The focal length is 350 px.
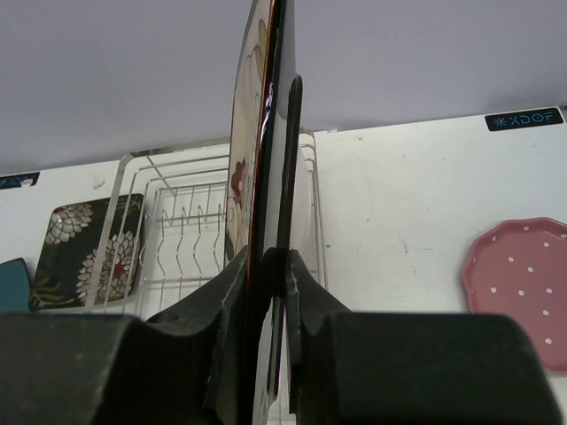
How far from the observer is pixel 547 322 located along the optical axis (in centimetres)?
42.0

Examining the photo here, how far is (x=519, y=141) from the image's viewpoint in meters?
0.545

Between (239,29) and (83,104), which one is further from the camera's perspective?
(83,104)

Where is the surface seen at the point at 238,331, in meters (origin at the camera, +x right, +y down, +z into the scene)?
(-0.012, 0.030, 0.090)

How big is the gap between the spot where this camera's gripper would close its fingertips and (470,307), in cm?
38.4

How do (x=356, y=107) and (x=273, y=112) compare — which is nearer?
(x=273, y=112)

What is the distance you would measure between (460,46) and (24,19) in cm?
57.6

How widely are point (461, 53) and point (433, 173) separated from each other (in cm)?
17.4

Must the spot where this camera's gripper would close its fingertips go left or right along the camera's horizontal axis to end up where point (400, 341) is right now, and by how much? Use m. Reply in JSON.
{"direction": "right", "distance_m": 0.017}

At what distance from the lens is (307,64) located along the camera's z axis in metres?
0.502

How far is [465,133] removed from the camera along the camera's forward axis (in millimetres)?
572

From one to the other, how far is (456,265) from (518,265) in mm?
75

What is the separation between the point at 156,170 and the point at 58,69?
8.38 inches

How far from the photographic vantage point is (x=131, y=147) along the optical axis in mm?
675

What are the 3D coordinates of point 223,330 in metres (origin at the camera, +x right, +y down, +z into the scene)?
(-0.012, 0.023, 0.070)

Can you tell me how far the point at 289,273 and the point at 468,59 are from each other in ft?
1.719

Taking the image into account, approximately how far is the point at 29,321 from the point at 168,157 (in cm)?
68.4

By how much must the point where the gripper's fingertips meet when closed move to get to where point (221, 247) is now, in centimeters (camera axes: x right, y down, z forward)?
(-9.6, 3.2, 41.7)

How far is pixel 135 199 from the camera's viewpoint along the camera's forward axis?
0.615 meters

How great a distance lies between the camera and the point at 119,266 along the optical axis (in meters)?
0.575

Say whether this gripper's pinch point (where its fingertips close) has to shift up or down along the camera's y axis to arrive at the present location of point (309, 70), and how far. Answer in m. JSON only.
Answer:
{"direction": "up", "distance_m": 0.235}

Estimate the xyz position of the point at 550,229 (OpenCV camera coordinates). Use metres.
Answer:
(0.359, 0.016, 0.462)

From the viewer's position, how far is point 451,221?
1.673 ft

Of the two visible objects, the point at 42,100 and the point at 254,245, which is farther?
the point at 42,100

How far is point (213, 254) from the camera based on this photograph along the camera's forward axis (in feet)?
1.843

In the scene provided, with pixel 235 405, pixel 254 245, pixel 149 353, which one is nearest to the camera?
pixel 149 353

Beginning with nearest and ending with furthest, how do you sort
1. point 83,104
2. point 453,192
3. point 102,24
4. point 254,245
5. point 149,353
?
point 149,353 → point 254,245 → point 102,24 → point 453,192 → point 83,104
